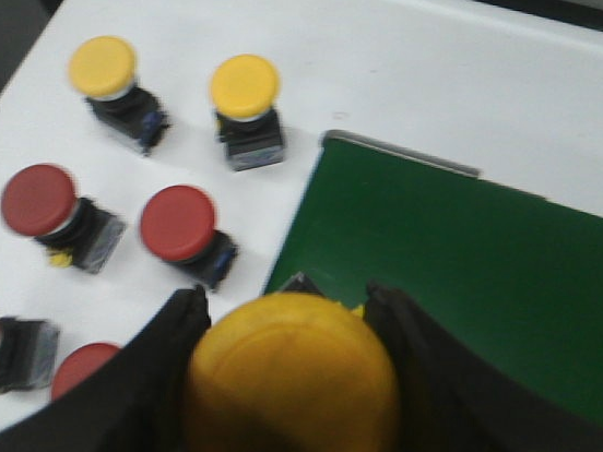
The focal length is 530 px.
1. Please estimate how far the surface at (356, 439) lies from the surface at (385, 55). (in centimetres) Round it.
Looks like 32 centimetres.
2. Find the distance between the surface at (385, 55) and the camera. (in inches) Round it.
That's 15 inches.
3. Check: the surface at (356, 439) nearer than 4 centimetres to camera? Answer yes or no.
No
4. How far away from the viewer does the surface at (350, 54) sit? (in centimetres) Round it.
It's about 37 centimetres away.
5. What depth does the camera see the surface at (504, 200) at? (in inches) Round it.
It's roughly 10 inches from the lens.
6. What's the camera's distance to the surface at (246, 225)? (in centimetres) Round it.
About 33 centimetres.
